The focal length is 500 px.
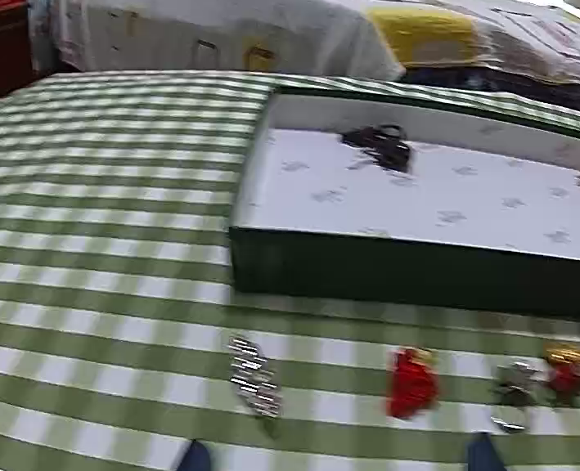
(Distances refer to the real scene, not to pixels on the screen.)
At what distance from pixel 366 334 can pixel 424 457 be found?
65 mm

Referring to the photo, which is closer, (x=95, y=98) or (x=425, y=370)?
(x=425, y=370)

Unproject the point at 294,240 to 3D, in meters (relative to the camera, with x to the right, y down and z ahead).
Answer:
(0.002, 0.002, 0.210)

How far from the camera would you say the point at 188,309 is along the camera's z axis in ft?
0.721

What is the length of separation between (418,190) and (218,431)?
0.215m

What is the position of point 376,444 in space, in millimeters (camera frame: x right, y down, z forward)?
(30, 74, 165)

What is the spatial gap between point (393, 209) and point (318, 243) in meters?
0.103

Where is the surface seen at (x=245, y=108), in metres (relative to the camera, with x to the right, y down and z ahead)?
(-0.041, -0.114, 0.438)

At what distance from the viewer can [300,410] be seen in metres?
0.177

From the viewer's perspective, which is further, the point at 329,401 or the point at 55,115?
the point at 55,115

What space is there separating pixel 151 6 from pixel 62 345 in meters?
1.097

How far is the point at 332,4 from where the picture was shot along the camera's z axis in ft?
2.140

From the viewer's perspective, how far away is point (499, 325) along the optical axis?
0.723 ft

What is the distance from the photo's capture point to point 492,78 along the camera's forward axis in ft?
2.568

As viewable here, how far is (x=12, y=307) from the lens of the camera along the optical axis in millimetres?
216

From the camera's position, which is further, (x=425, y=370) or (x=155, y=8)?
(x=155, y=8)

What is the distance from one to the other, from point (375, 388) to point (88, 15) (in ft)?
5.484

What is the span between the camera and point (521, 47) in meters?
0.814

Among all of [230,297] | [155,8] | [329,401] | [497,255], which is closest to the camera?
[329,401]

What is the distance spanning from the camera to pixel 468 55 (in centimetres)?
72.4

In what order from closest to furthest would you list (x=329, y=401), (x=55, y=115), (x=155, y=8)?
(x=329, y=401), (x=55, y=115), (x=155, y=8)

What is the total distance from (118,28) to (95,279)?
4.179 feet

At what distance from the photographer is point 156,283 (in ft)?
0.768
